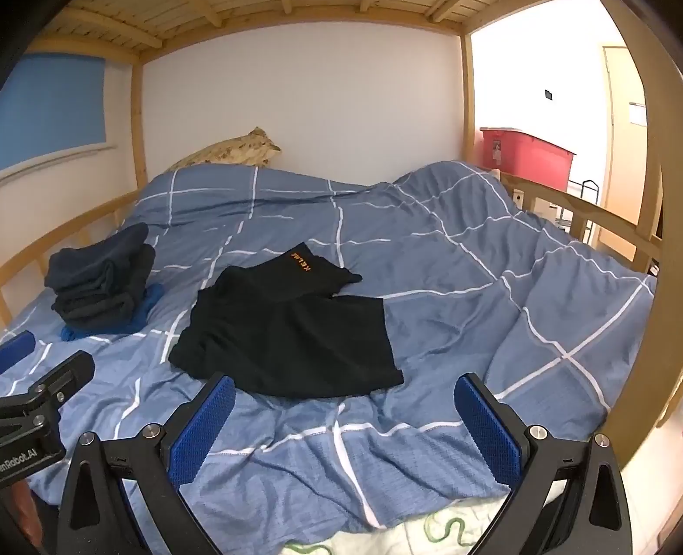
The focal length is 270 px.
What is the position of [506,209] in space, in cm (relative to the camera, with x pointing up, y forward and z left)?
(26.1, 83.3, -60.2)

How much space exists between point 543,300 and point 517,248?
297 mm

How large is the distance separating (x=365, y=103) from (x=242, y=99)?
649mm

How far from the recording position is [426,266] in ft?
1.92

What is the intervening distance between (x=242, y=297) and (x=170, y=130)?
4.450 ft

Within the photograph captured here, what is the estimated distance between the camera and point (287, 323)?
40.8cm

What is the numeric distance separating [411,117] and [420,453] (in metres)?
1.49

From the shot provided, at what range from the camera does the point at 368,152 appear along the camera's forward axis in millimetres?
1307

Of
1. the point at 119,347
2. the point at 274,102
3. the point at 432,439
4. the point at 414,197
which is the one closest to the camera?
the point at 432,439

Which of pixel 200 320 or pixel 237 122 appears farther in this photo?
pixel 237 122

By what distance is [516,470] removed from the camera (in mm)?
48

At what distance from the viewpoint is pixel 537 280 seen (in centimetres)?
43.3

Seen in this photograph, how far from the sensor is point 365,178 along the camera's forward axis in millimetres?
1360

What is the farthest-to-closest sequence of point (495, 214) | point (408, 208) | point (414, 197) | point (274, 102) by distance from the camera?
point (274, 102), point (414, 197), point (408, 208), point (495, 214)

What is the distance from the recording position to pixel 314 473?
192 mm

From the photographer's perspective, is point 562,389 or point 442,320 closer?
point 562,389

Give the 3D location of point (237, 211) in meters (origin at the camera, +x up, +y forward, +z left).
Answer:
(0.257, 0.956, 0.398)

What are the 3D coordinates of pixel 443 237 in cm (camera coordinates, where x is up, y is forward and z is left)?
(11.5, 71.5, -28.5)

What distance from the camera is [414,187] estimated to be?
113.6 cm

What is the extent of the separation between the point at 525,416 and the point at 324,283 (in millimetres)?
402

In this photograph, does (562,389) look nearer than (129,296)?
Yes

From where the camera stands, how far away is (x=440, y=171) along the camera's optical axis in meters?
1.13

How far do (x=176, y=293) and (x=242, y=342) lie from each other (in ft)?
0.88
